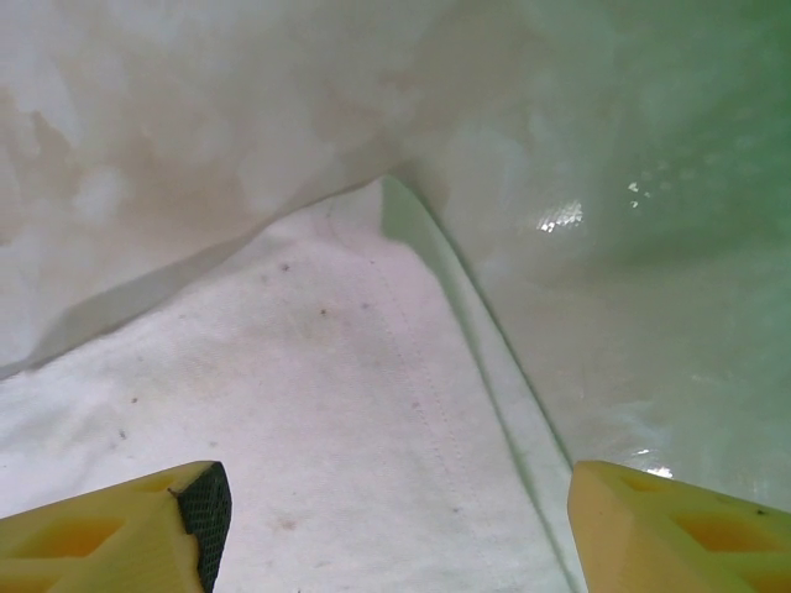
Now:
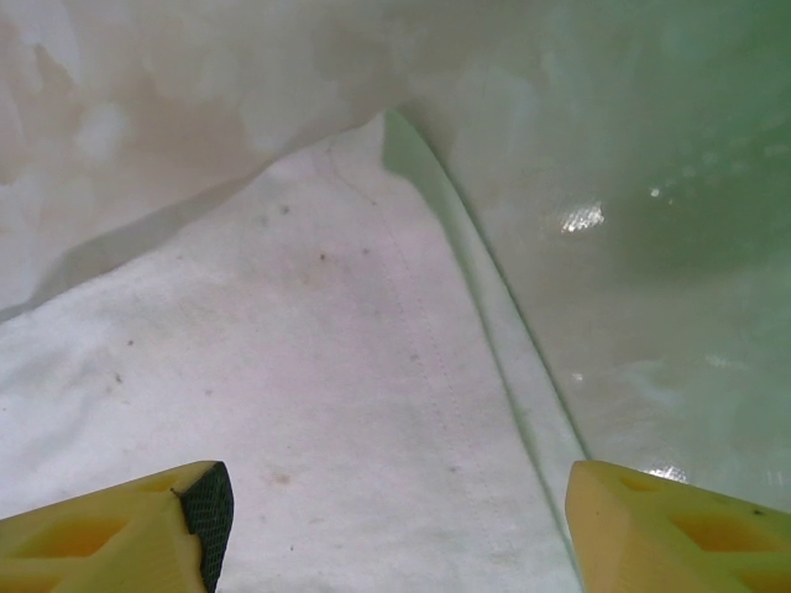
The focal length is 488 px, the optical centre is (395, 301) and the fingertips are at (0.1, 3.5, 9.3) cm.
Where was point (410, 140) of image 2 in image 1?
[405, 200]
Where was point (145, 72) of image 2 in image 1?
[142, 136]
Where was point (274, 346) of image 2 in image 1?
[278, 398]
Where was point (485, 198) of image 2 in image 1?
[479, 252]
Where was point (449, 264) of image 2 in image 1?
[446, 317]
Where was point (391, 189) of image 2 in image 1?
[388, 247]
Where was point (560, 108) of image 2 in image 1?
[548, 165]
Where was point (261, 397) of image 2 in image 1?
[265, 447]
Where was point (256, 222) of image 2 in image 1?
[257, 280]
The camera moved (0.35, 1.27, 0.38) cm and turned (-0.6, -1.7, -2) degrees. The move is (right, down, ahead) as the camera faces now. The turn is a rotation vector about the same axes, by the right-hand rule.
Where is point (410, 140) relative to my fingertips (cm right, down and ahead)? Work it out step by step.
In image 1: (405, 200)
Lens distortion: small
Corrected for the turn = (405, 200) rotated by (0.6, 1.7, 2) degrees = (423, 195)
Shift in y = 195 - 140 = 55 px
Pixels from centre = 195 - 301 = -106 px
Depth = (focal length * move down - pixels from centre * move ahead) / shift = (488 * 1.27 - (-106) * 0.38) / 55 = (619.76 - (-40.28)) / 55 = 660.04 / 55 = 12.0 cm
Right of the camera = (x - centre x) * depth / focal length = (410 - 395) * 12.0 / 488 = 0.4 cm
Down from the camera = (y - centre y) * depth / focal length = (140 - 301) * 12.0 / 488 = -4.0 cm
Offset = (right, down, depth) - fingertips = (0.4, -4.0, 12.0) - (0.1, 3.5, 9.3) = (0.3, -7.5, 2.7) cm
Between the fingers? no
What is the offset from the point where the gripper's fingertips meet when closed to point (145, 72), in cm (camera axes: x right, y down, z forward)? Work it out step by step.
In image 1: (142, 136)
Lens distortion: small
Corrected for the turn = (142, 136) rotated by (0.6, 1.7, 2) degrees = (165, 124)
Shift in y = 124 - 72 = 52 px
Pixels from centre = 124 - 301 = -177 px
Depth = (focal length * move down - pixels from centre * move ahead) / shift = (488 * 1.27 - (-177) * 0.38) / 52 = (619.76 - (-67.26)) / 52 = 687.02 / 52 = 13.2 cm
Right of the camera ≈ -6.9 cm
Down from the camera ≈ -6.3 cm
Offset = (right, down, depth) - fingertips = (-6.9, -6.3, 13.2) - (0.1, 3.5, 9.3) = (-7.0, -9.8, 3.9) cm
Between the fingers? no
